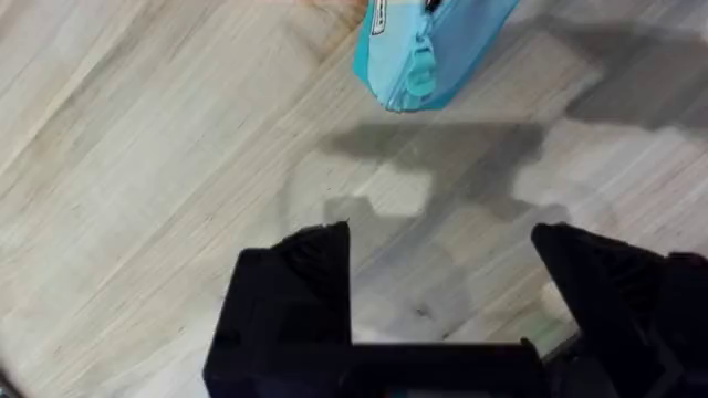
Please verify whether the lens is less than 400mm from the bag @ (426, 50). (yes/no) yes
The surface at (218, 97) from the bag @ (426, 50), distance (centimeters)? Around 18.5cm.
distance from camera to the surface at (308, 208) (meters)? The surface at (308, 208) sits about 0.328m away.
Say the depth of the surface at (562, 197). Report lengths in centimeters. I'd estimate 30.1cm.
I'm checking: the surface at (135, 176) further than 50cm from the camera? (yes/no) no
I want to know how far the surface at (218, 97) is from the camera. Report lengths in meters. It's 0.329m away.
